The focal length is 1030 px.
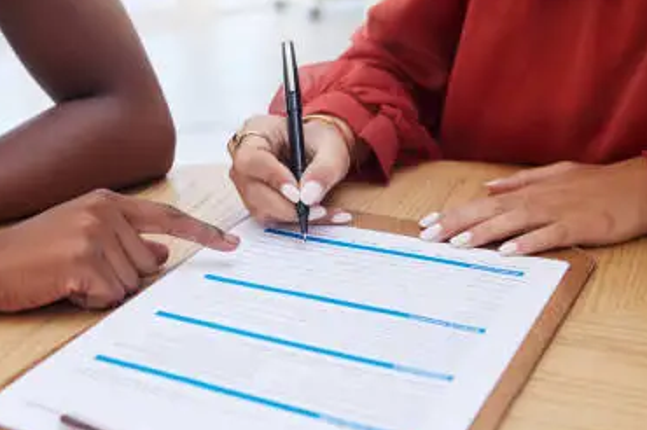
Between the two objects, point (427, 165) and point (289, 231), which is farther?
point (427, 165)

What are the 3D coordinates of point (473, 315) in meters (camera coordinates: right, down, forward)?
(0.11, 0.07, 0.74)

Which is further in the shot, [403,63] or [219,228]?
[403,63]

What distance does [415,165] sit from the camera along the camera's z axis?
1.08 metres

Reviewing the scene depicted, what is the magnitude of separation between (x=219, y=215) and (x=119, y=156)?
159mm

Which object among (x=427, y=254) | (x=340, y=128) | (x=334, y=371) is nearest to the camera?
(x=334, y=371)

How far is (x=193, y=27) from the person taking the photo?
2707 mm

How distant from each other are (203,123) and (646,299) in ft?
6.12

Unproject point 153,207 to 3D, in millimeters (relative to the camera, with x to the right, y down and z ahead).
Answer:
(-142, -7, 851)

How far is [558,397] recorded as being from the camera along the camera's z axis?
2.16 feet

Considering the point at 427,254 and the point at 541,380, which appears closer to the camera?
the point at 541,380

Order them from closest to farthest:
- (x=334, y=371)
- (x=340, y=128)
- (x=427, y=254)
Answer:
(x=334, y=371) < (x=427, y=254) < (x=340, y=128)

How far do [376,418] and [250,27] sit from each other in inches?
97.8

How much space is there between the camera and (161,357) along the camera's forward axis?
0.68 meters

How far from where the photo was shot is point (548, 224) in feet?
2.90

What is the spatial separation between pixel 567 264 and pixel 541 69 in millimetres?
352

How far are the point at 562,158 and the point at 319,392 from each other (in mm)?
588

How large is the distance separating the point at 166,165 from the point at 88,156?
0.09m

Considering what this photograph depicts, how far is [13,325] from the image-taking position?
2.48ft

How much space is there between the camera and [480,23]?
3.70 feet

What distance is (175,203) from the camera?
99 cm

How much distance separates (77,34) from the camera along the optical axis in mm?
1103

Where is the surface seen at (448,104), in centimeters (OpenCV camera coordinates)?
(14, -12, 117)
